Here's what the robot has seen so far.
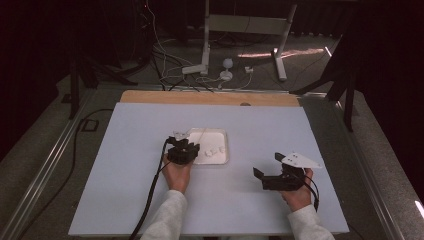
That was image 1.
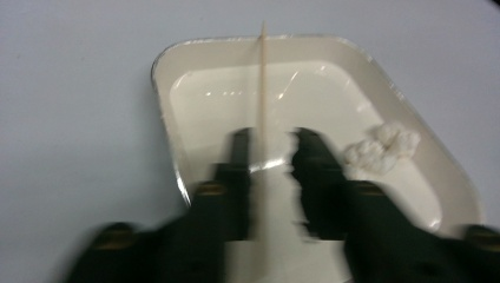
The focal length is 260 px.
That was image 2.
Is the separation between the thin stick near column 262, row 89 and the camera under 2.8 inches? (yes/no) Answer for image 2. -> no
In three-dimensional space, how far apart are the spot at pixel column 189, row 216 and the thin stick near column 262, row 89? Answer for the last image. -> They're about 4.6 inches apart.
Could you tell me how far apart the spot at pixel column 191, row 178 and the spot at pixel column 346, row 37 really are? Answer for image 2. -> About 7.5 inches apart.
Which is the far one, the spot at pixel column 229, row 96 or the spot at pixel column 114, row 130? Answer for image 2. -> Farther: the spot at pixel column 229, row 96
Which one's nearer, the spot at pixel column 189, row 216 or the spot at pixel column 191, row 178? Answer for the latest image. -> The spot at pixel column 189, row 216 sits closer.
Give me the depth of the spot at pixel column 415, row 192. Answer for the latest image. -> About 5.9 inches from the camera.
